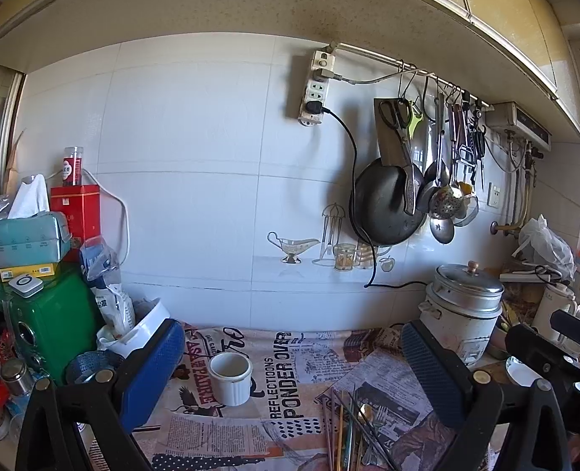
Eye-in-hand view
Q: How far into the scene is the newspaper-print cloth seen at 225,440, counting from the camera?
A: about 0.359 m
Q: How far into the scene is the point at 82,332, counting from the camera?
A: about 0.410 m
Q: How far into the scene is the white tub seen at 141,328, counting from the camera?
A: about 0.445 m
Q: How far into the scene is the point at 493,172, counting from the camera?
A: about 0.712 m
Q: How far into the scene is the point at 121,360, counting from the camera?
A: about 0.427 m
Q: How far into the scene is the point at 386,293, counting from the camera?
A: about 0.733 m
